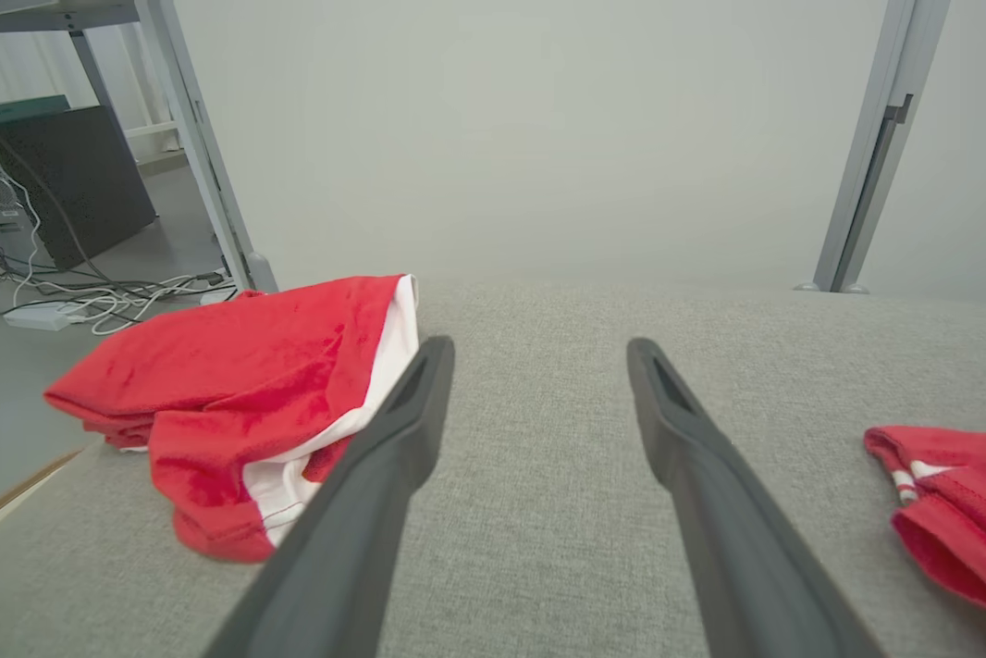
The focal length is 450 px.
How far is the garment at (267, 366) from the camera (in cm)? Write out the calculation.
Physical size ≈ 16.1 cm
Edge pixels: (152, 478), (361, 277)
Size in the image = √((361 − 152)² + (478 − 277)²) = 290 px
Depth = focal length × physical size ÷ size in the image = 450 × 16.1 ÷ 290 = 25.0 cm
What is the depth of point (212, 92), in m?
0.687
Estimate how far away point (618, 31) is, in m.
0.553
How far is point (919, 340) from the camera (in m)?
0.312
